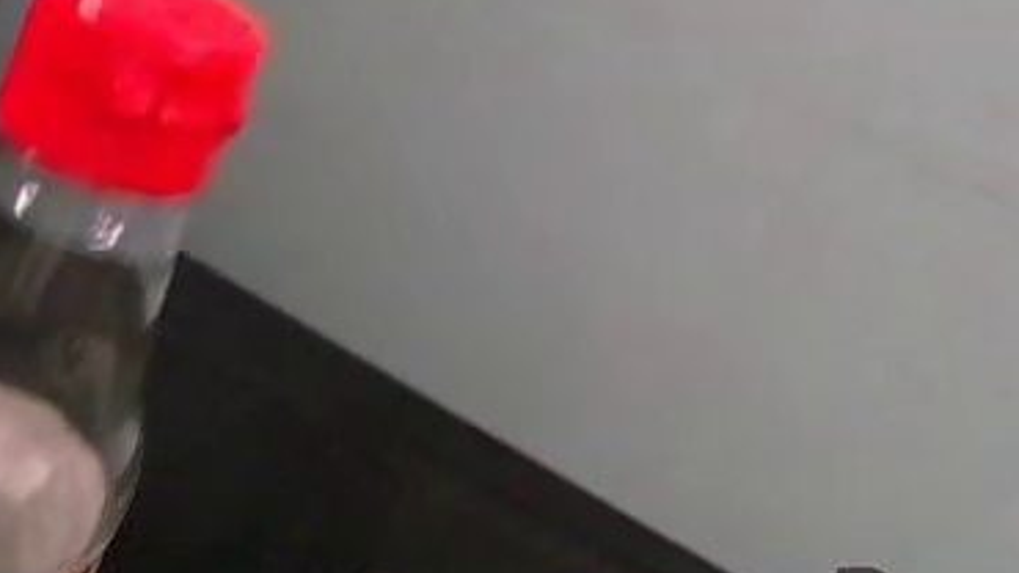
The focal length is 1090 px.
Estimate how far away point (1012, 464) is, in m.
0.702
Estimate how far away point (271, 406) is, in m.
0.367
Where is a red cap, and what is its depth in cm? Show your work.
Pixel: (122, 95)
Endpoints: (23, 33), (244, 117)
Apparent size = sqrt((244 - 23)^2 + (117 - 33)^2) = 236 px
True size ≈ 2.8 cm
Depth = focal length * true size / apparent size = 1090 * 2.8 / 236 = 12.9 cm
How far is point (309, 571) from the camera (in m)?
0.311
